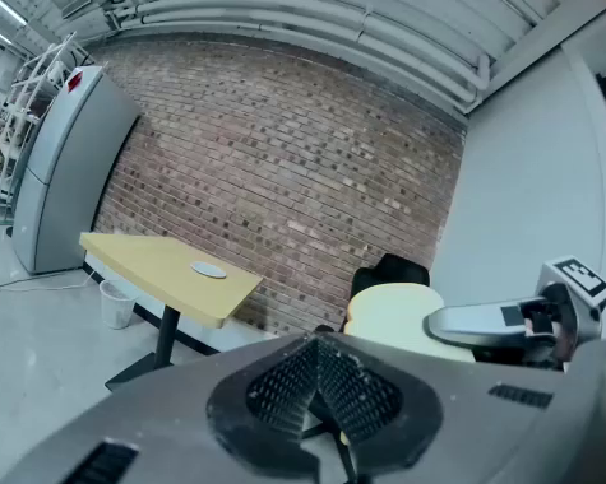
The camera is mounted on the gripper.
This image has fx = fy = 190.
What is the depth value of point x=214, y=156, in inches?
The camera is 50.3 in from point x=214, y=156.
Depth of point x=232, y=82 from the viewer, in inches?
Looks like 50.2 in.
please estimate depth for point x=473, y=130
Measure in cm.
I'd say 117.2 cm.
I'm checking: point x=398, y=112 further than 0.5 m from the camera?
yes
